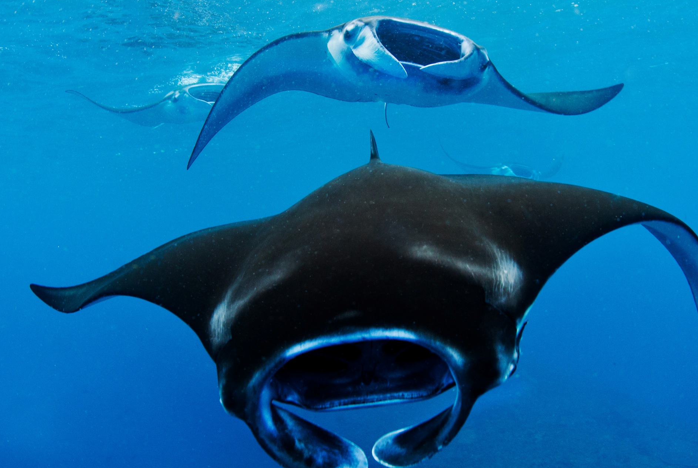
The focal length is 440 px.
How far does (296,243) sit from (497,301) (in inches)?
25.3

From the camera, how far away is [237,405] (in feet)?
3.83

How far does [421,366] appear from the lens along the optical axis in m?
1.51

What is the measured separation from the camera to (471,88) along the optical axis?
4.57m

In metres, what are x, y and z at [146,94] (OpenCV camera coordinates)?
(-8.51, -5.86, 19.46)

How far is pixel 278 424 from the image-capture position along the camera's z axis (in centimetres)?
126

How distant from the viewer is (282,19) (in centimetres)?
1473

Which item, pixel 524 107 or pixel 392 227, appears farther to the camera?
pixel 524 107

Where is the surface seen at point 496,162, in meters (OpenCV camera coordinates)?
(14.33, -6.92, 42.42)

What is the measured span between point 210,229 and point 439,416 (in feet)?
4.66

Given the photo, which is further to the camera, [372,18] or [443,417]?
[372,18]

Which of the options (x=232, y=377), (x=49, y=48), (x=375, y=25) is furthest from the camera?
(x=49, y=48)

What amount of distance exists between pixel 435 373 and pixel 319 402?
0.40m

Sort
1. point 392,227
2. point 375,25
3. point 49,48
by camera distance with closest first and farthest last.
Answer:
point 392,227 → point 375,25 → point 49,48

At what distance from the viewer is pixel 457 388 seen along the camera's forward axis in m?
1.09

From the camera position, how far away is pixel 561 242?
1.53 meters

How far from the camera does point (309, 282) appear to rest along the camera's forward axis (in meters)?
1.21

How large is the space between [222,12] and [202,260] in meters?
14.2

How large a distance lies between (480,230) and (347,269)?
54 cm

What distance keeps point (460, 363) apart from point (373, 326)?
0.80 ft

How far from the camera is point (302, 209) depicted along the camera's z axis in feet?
5.78

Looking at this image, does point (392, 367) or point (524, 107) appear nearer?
point (392, 367)

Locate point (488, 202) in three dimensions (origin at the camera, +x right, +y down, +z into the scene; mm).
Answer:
(557, -124, 1740)
